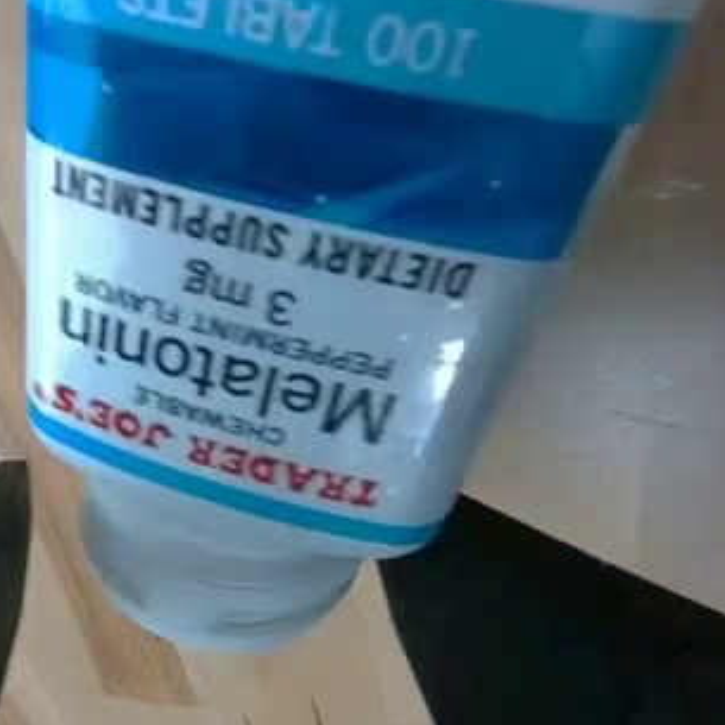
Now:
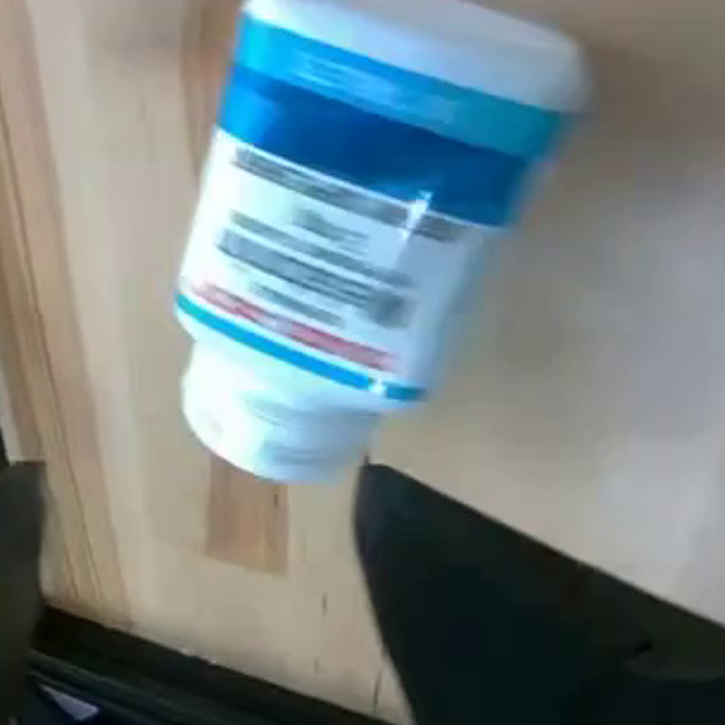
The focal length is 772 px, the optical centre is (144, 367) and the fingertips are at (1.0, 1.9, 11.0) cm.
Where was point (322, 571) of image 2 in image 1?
[233, 695]
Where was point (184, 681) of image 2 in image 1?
out of view
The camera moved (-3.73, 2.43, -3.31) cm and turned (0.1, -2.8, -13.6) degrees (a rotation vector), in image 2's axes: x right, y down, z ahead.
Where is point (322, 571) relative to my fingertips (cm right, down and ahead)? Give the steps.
Match in image 1: (233, 695)
Lens distortion: small
Without the rotation = (233, 695) rotated by (-0.1, 2.8, 13.6) degrees = (191, 714)
Disparity in y = 714 - 571 = 143 px
Pixels from centre = 714 - 367 = 347 px
Depth = (focal length × move down - pixels from centre × move ahead) / disparity = (772 × 2.43 - 347 × (-3.31)) / 143 = (1875.96 - (-1148.57)) / 143 = 3024.53 / 143 = 21.2 cm
Right of the camera = (x - centre x) × depth / focal length = (322 - 144) × 21.2 / 772 = 4.9 cm
Down from the camera = (y - centre y) × depth / focal length = (571 - 367) × 21.2 / 772 = 5.6 cm
From the fingertips = (right, down, depth) - fingertips = (4.9, 5.6, 21.2) - (1.0, 1.9, 11.0) = (3.9, 3.7, 10.2) cm
Between the fingers? no
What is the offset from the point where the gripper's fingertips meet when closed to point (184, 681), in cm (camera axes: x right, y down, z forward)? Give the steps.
Match in image 1: out of view, so can't triangulate
Depth by eye ≈ 24.7 cm
Right of the camera = (x - centre x) × depth / focal length = (184 - 144) × 24.7 / 772 = 1.3 cm
Down from the camera = (y - centre y) × depth / focal length = (681 - 367) × 24.7 / 772 = 10.0 cm
From the fingertips = (right, down, depth) - fingertips = (1.3, 10.0, 24.7) - (1.0, 1.9, 11.0) = (0.3, 8.1, 13.7) cm
Between the fingers? no
